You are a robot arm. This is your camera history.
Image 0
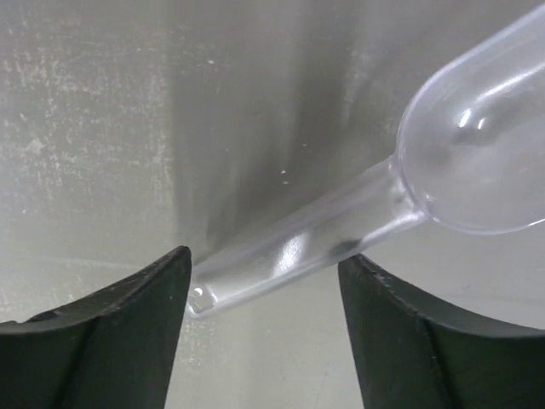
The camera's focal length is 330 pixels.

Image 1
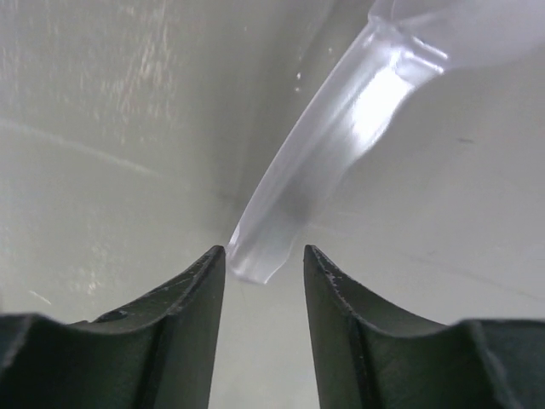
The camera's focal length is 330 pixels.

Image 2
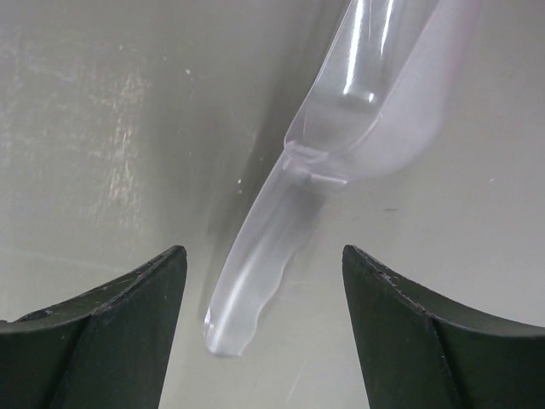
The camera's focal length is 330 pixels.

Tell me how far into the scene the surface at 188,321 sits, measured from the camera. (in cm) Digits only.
18.7
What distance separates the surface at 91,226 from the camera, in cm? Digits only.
15.6
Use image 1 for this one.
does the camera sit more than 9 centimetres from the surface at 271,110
Yes.
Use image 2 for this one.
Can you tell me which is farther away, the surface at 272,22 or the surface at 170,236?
surface at 170,236
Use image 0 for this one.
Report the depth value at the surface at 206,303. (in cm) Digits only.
16.5
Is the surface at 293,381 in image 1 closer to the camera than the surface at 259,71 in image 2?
No.
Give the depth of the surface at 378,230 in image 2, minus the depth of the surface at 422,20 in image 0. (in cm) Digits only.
6.5
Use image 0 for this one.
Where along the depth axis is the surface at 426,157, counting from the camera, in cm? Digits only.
13.5
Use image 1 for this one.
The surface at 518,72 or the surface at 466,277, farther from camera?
surface at 466,277
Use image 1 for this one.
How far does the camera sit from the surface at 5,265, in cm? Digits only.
15.9
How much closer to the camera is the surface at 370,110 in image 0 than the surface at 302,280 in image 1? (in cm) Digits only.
4.9
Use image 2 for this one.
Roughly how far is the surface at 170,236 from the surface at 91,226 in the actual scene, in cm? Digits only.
3.6
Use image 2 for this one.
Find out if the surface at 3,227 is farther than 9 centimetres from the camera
Yes.
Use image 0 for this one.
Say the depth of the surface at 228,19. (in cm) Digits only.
11.9
